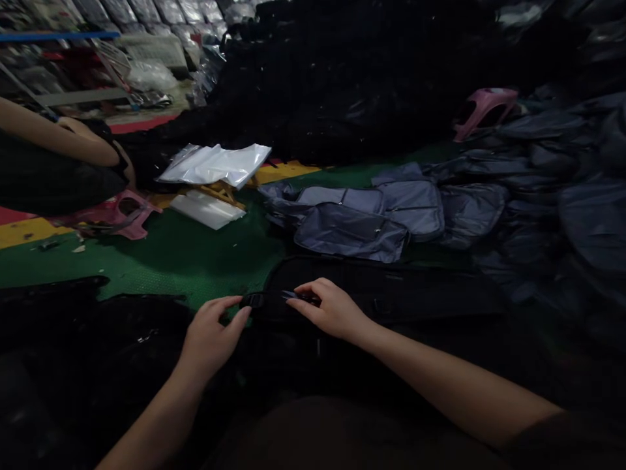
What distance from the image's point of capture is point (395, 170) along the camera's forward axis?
56.79 inches

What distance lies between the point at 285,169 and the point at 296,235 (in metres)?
0.96

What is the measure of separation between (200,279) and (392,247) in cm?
91.2

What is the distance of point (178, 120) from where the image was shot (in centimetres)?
140.9

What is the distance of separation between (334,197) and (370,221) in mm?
325

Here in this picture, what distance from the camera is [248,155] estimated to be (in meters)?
1.16

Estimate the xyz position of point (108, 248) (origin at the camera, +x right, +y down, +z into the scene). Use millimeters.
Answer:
(-1127, 99, 1088)

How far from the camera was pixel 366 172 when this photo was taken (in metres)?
1.47

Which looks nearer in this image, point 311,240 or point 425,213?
point 311,240

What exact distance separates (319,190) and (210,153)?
69.8 centimetres

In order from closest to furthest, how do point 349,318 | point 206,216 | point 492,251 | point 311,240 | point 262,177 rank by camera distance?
point 349,318
point 311,240
point 492,251
point 206,216
point 262,177

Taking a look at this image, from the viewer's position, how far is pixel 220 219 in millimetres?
1173

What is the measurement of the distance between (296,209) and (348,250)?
0.37m

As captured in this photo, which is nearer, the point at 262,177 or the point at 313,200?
the point at 313,200

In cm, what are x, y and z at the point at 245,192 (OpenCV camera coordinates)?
(-45.9, -38.6, 139.1)

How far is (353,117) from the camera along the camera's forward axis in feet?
4.59

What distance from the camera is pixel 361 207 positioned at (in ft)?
3.57

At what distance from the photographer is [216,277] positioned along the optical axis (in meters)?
0.96

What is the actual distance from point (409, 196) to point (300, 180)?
70.8 cm

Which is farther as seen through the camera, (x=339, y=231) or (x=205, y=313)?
(x=339, y=231)

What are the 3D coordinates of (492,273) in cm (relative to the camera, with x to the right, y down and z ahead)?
(82.4, 23.6, 97.1)

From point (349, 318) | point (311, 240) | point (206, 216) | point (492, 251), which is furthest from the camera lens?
point (206, 216)

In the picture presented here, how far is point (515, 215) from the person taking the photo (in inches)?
40.03
